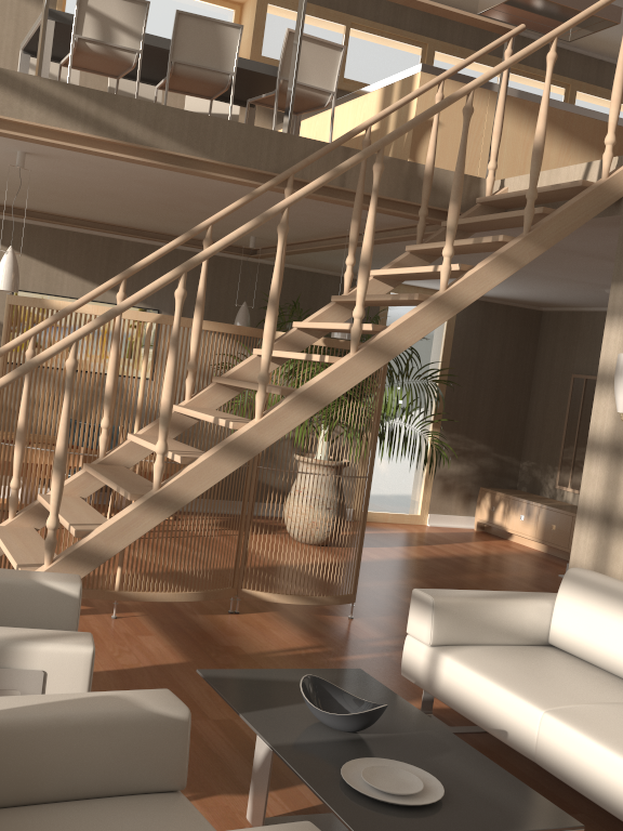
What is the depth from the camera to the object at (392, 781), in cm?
275.1
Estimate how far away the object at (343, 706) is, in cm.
316.1
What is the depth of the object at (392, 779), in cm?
275.1
